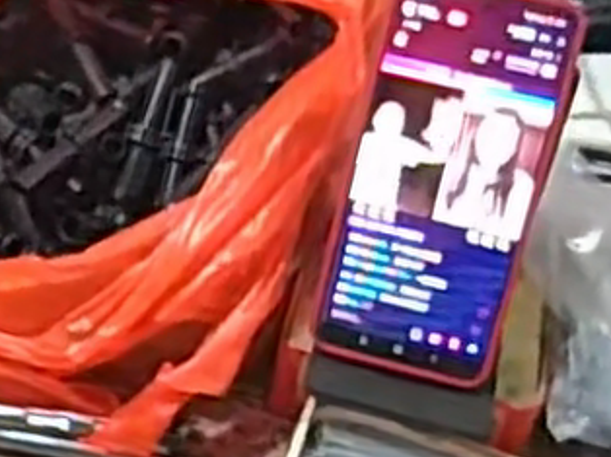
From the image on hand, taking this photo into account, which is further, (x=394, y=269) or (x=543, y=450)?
(x=543, y=450)

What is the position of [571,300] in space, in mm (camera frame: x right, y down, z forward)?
(119, 32, 561)

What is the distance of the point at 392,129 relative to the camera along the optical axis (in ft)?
1.643

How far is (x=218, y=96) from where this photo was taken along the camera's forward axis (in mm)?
602

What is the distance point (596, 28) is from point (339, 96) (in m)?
0.327

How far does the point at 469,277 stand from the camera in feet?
1.679

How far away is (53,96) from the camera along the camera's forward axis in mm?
594

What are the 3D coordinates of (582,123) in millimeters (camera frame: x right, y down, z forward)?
(164, -63, 737)

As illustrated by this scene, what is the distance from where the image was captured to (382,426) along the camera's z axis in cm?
53.6

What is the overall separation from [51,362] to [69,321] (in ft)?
0.065

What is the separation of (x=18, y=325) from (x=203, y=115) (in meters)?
0.139

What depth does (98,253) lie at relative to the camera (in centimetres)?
51.0

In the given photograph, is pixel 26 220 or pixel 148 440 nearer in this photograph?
pixel 148 440

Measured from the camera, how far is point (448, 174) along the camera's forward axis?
1.653 ft

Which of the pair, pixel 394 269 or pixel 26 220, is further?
pixel 26 220

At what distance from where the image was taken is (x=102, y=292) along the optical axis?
50.8cm

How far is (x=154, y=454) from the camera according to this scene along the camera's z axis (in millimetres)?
524

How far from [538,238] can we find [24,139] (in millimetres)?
249

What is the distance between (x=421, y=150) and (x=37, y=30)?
23.6 cm

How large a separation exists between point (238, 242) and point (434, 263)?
0.272ft

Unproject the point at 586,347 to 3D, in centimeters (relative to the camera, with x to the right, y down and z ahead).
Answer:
(12.3, 5.2, 54.9)
